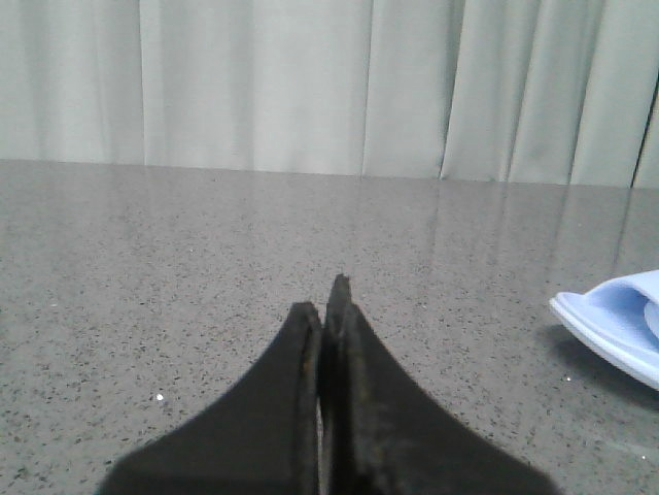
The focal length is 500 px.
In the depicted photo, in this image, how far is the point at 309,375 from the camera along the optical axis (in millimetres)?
91

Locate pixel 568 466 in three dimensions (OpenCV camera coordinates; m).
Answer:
(0.106, 0.108, 0.227)

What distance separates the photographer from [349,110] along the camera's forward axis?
0.708 metres

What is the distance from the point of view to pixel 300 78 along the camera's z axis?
0.694 meters

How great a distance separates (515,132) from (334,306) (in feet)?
2.220

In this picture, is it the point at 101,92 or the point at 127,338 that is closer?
the point at 127,338

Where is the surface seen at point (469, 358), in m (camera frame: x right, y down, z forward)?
(0.083, 0.080, 0.304)

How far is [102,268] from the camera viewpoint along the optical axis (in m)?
0.401

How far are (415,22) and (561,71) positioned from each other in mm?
218

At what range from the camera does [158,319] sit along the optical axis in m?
0.331

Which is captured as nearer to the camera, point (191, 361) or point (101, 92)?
point (191, 361)

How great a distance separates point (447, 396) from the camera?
269 millimetres

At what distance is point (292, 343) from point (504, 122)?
69.0cm

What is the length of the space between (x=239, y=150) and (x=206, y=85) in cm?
9.9

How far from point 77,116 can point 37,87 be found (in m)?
0.061

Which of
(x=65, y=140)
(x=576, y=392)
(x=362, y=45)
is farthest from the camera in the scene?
(x=65, y=140)

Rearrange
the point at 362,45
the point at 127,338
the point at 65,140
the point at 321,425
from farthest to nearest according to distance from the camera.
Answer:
the point at 65,140 > the point at 362,45 > the point at 127,338 > the point at 321,425

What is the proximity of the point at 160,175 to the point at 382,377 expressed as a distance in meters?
0.657

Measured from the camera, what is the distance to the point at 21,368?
0.902 feet

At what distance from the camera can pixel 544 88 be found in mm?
705

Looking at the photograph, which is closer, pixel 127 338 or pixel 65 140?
pixel 127 338

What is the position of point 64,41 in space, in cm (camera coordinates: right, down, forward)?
(-35.1, -24.0, 67.1)

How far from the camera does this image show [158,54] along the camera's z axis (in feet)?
2.230
